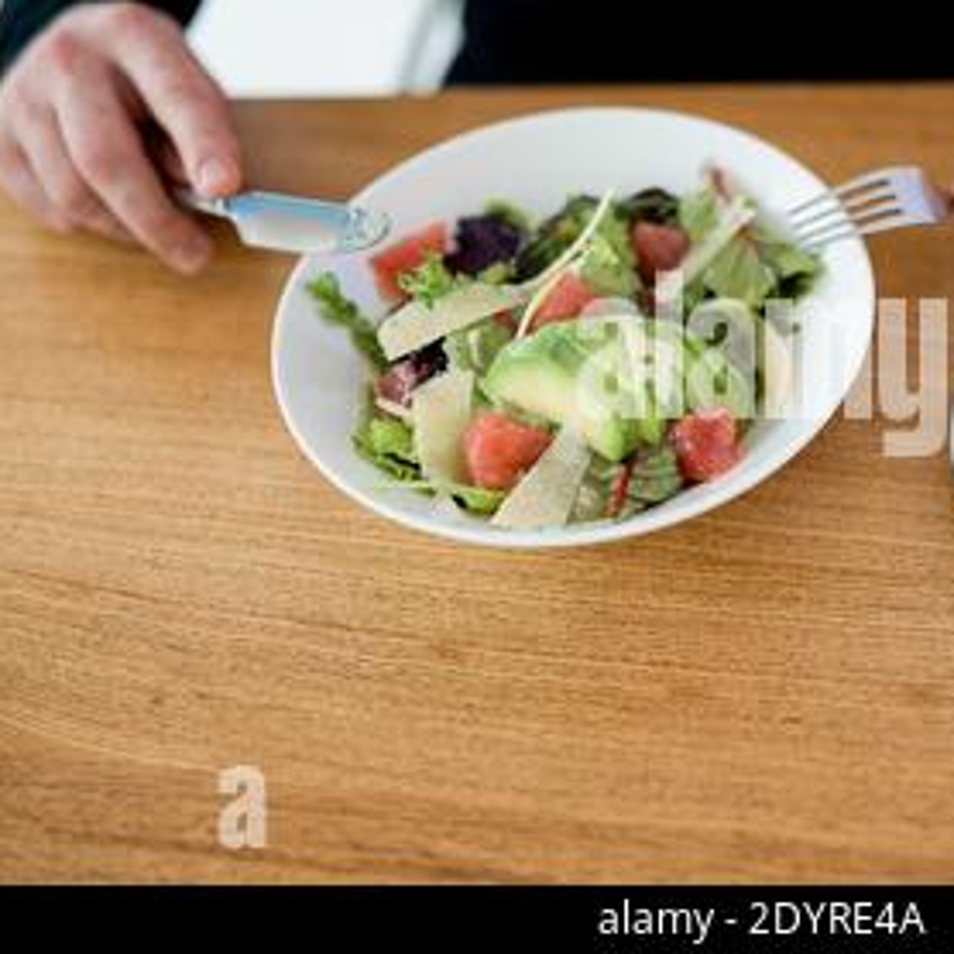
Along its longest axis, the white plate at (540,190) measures 0.24 m.
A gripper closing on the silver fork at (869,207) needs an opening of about 0.02 m.
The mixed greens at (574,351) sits 0.76 m from the camera.
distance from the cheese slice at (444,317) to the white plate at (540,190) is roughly 0.11 m
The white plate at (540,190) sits 0.88 m from the camera.
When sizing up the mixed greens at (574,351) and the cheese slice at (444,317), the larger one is the mixed greens.
